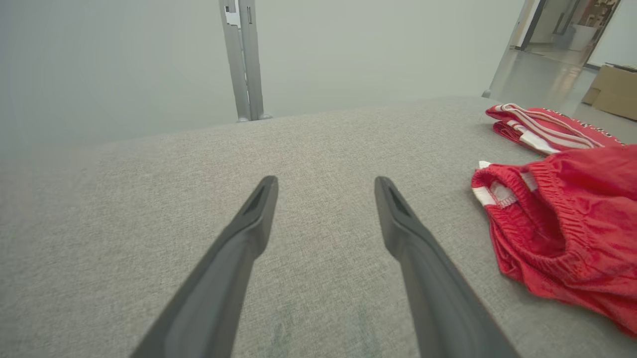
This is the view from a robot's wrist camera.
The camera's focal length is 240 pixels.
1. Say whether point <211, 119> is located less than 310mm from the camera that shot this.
No
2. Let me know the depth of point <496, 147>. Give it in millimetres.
Around 335mm
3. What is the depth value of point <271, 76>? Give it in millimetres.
Around 655mm
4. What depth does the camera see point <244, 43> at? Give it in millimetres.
Around 583mm
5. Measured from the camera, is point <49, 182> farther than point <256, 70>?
No
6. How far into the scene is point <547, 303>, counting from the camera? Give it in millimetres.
Around 168mm
